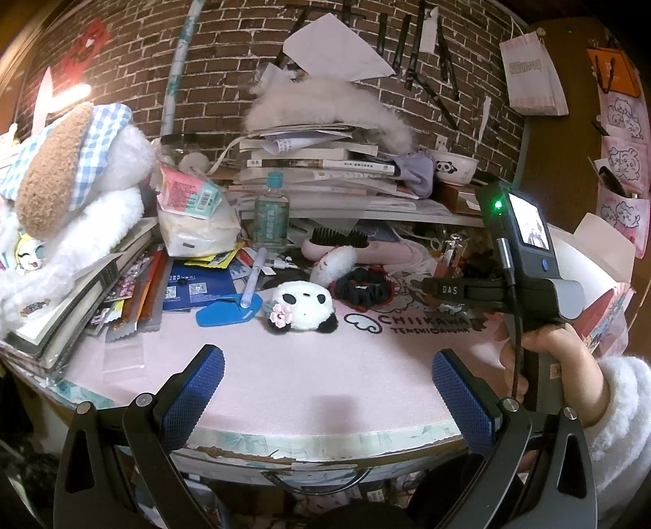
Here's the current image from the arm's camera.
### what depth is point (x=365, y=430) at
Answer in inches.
about 5.8 in

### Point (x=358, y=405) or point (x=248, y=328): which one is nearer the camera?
point (x=358, y=405)

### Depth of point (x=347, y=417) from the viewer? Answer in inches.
about 6.1 in

